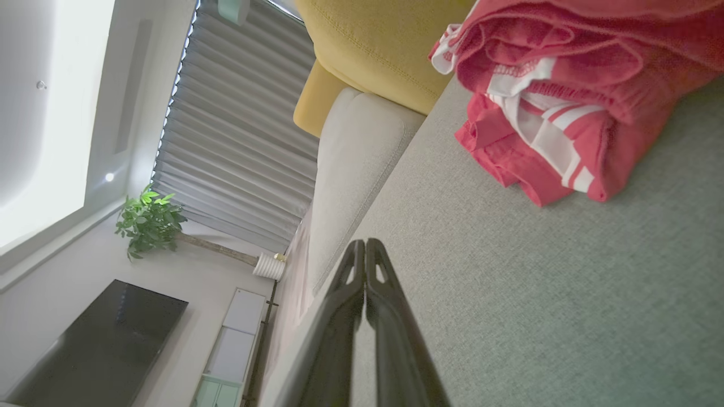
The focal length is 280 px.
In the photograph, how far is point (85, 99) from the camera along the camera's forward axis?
251.7cm

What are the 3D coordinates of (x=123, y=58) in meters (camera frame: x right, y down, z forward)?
(-2.448, -1.725, 2.731)

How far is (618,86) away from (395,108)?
0.737m

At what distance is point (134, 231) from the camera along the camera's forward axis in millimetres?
3149

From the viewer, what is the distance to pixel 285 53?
129.17 inches

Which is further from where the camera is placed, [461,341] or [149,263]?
[149,263]

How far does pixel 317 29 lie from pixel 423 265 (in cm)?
49.2

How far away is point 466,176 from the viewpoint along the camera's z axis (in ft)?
0.810

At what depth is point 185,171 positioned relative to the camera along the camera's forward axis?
3808mm

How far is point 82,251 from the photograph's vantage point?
2843 mm

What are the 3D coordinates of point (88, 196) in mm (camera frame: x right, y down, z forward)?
(-3203, -346, 3142)

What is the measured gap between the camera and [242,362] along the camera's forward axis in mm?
2420

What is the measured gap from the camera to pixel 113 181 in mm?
3461

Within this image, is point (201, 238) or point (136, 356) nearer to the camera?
point (136, 356)

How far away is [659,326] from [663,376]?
0.064ft

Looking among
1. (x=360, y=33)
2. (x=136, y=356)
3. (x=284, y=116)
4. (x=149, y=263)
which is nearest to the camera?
(x=360, y=33)

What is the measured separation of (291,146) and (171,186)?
1.796 metres

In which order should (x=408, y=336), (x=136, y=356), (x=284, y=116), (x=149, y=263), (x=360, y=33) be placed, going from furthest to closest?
1. (x=284, y=116)
2. (x=149, y=263)
3. (x=136, y=356)
4. (x=360, y=33)
5. (x=408, y=336)

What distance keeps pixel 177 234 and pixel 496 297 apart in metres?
4.158

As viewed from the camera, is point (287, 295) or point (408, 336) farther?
point (287, 295)

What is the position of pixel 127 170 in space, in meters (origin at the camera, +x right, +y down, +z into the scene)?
(-3.150, -0.746, 3.649)

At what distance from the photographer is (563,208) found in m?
0.159

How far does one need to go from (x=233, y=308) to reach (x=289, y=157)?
2098mm
